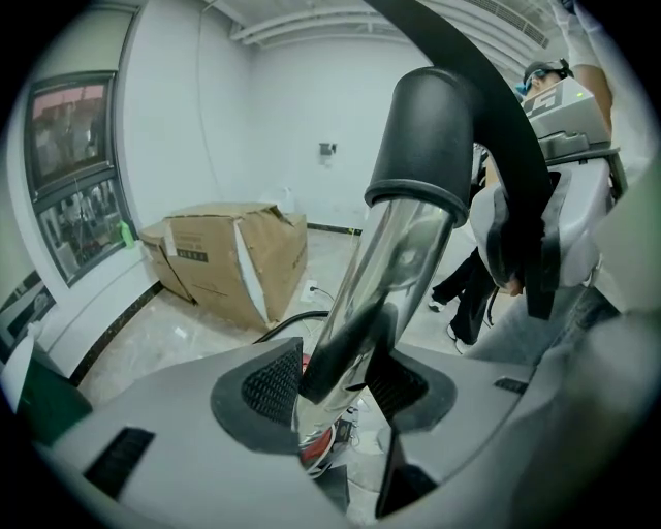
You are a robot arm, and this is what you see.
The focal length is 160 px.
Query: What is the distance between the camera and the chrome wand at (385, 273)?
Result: 7.2 cm.
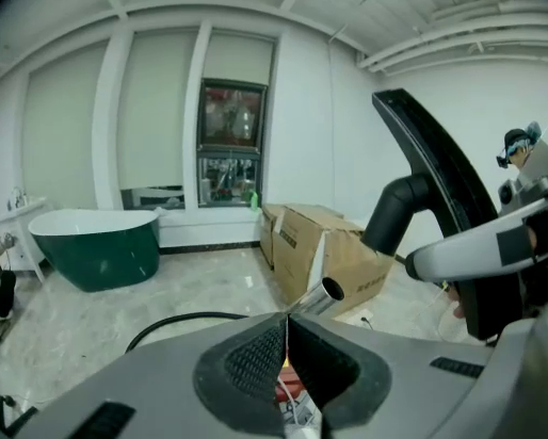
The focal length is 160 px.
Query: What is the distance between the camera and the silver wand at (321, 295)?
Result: 14.0 cm.
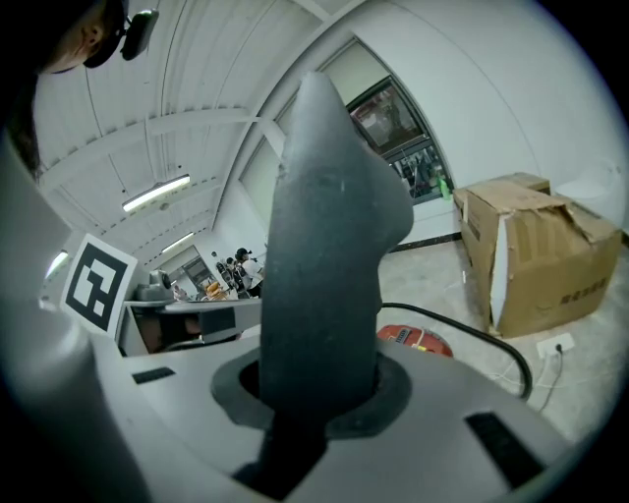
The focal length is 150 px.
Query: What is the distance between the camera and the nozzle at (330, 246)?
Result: 5.7 cm.
